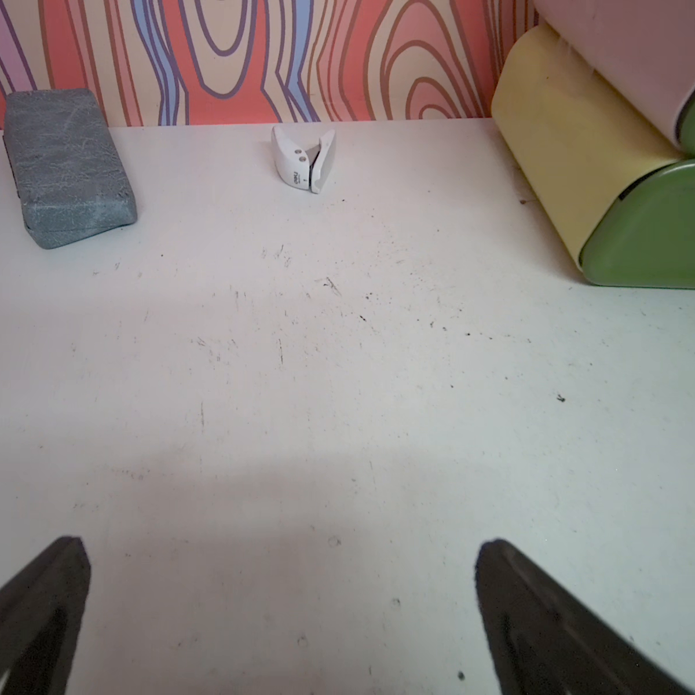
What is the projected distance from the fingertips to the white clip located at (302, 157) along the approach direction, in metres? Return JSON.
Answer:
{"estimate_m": 0.254}
